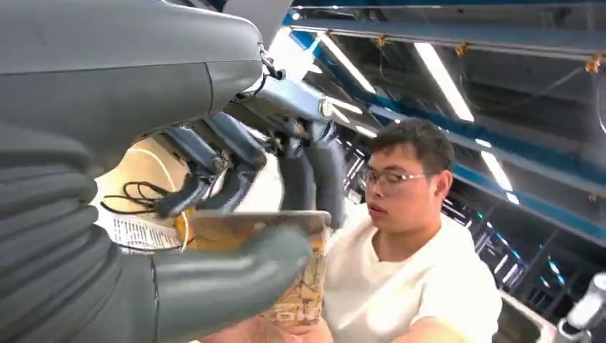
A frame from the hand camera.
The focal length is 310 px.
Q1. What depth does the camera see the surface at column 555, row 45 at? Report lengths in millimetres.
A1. 1964

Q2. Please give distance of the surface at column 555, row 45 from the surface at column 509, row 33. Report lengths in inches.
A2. 13.1

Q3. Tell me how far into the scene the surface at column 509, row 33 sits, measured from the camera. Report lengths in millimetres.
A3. 2205

